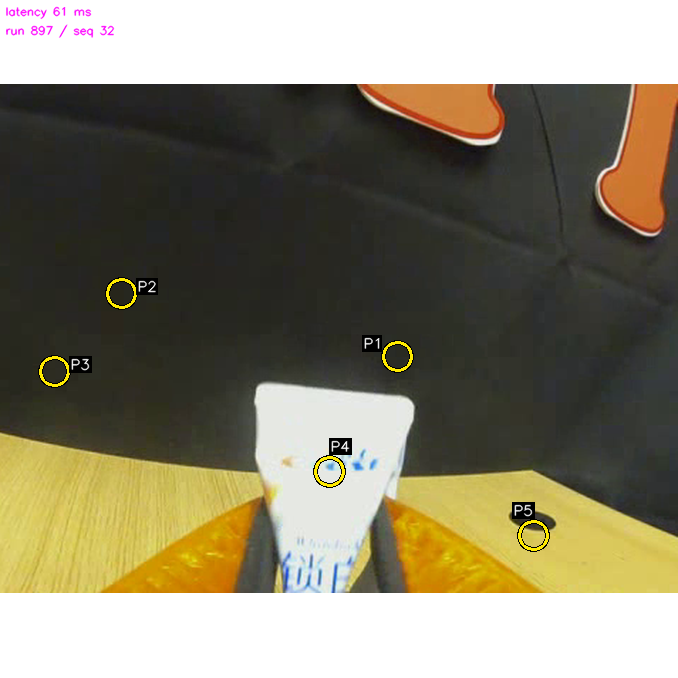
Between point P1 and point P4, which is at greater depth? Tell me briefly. That's point P1.
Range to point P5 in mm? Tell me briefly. 403 millimetres from the camera.
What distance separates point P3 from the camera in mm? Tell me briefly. It's roughly 350 millimetres from the lens.
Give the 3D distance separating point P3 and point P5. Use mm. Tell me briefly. About 499 millimetres, straight-line.
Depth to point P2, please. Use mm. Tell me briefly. Roughly 343 millimetres from the viewpoint.
